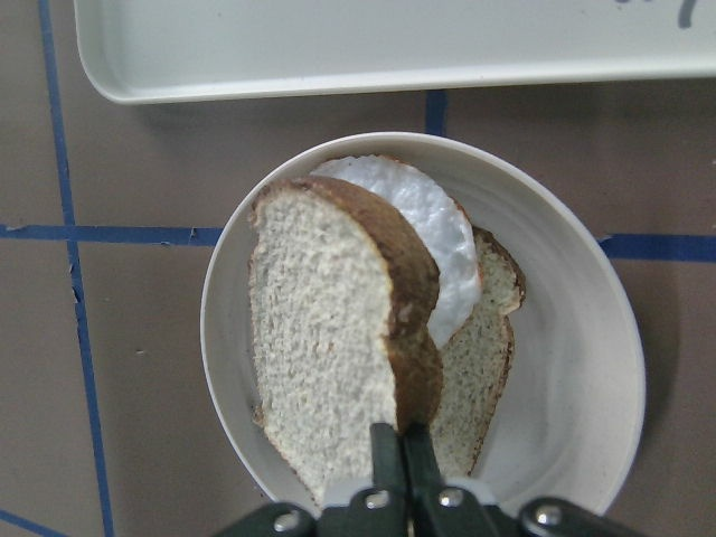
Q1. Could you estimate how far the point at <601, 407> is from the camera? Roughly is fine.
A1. That's 20 cm.

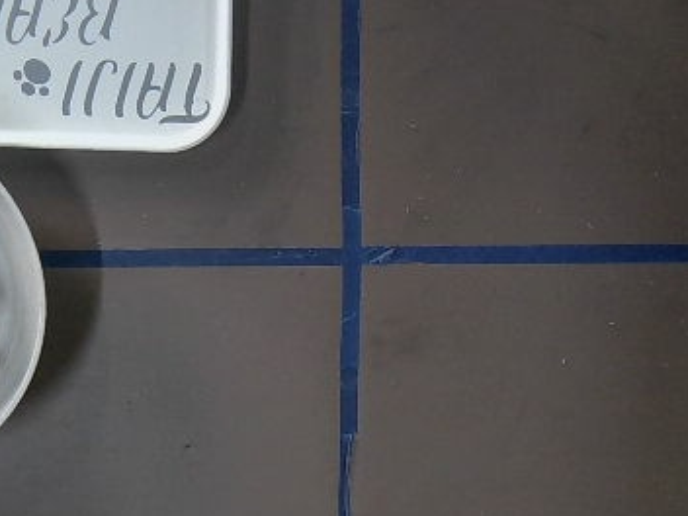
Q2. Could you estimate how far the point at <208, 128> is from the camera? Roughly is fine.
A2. That's 49 cm.

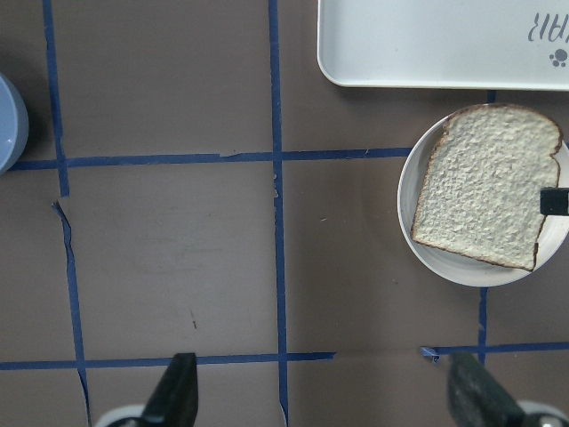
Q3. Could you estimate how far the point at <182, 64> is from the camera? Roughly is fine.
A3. That's 45 cm.

